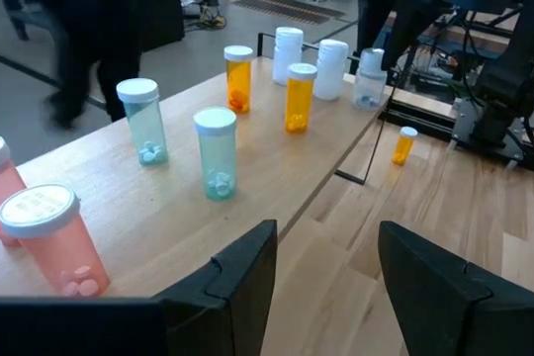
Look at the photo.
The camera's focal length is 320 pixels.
To reach the pink bottle at 38,214, the hand has to go left.
With the gripper as reference, the small orange bottle at 237,53 sits to the left.
The along-axis distance from the fingertips to the small orange bottle at 237,53 works out to nine inches.
